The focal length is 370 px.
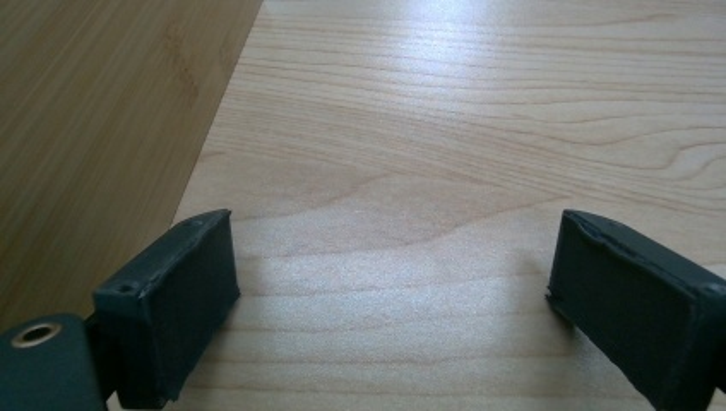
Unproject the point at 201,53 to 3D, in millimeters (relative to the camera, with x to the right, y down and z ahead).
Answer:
(-50, -47, 115)

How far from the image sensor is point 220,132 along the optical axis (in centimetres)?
12.4

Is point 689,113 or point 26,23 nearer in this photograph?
point 26,23

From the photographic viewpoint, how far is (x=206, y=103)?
0.399 feet

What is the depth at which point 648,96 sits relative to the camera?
0.131m

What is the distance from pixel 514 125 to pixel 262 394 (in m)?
0.110

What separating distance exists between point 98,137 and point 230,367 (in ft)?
0.197

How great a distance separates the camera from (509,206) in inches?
4.36

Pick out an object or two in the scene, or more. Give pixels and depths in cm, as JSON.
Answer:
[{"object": "box wall", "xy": [95, 129], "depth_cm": 7.8}]

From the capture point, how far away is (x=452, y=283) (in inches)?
3.92

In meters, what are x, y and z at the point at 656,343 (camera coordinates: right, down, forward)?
(0.049, 0.023, 0.061)

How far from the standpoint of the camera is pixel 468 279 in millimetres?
100

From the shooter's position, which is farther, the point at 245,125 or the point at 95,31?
the point at 245,125

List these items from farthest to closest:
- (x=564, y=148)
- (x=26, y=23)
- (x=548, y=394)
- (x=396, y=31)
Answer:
(x=396, y=31), (x=564, y=148), (x=548, y=394), (x=26, y=23)

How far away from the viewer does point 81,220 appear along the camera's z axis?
0.077 meters

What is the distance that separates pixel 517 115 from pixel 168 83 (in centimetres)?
11.0

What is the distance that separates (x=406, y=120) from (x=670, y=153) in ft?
0.281

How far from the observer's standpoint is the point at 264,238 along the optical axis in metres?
0.106
